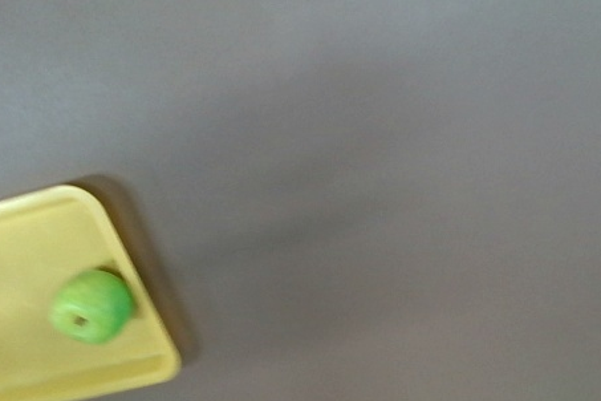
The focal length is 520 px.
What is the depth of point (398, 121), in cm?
53.0
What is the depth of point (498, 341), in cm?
63.8
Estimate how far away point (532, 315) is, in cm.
62.1
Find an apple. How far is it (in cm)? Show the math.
Position in the image: (93, 306)
Edges: (67, 333), (121, 279)
Size in the image = √((121 - 67)² + (333 - 279)²) = 76 px
Real size ≈ 8.0 cm
Distance from the camera = focal length · real size / size in the image = 520 · 8.0 / 76 = 54.7 cm
